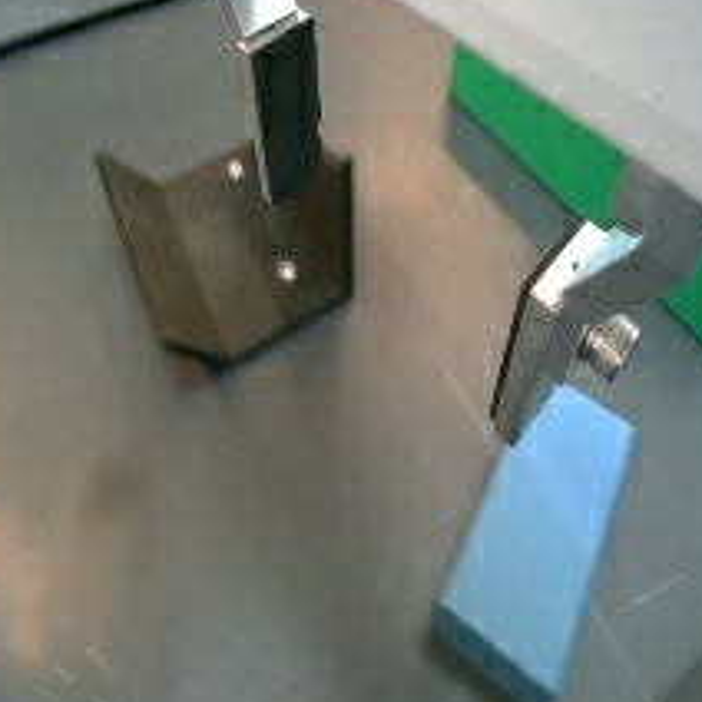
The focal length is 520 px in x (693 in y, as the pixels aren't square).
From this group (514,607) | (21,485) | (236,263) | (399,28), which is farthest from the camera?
(399,28)

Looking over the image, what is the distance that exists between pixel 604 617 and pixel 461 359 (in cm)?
11.8

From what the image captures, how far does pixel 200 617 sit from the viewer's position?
225 mm

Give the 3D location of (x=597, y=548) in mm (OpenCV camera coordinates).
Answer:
(101, 60, 205)

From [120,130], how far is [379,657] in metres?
0.316

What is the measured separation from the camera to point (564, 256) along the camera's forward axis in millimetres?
115

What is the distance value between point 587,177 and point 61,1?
0.404 meters

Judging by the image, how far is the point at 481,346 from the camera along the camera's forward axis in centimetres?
28.8

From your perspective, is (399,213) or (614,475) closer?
(614,475)

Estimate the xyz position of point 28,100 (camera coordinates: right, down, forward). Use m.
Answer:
(-0.235, -0.137, 0.387)

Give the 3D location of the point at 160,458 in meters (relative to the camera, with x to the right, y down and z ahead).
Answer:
(-0.095, 0.040, 0.259)

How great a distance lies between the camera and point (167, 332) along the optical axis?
24.8cm

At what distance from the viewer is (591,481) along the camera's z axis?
8.54 inches

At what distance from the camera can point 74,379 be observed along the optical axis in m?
0.280

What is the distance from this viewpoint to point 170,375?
280 millimetres

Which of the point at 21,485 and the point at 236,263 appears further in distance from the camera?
the point at 236,263

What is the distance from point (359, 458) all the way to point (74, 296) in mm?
184

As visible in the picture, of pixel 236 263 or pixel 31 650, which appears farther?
pixel 236 263

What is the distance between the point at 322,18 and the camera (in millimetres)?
435

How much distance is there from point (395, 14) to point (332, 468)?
0.316 meters

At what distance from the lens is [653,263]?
3.62 inches

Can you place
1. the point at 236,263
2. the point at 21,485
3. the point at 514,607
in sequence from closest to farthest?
the point at 514,607, the point at 21,485, the point at 236,263

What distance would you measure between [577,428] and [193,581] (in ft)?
0.593
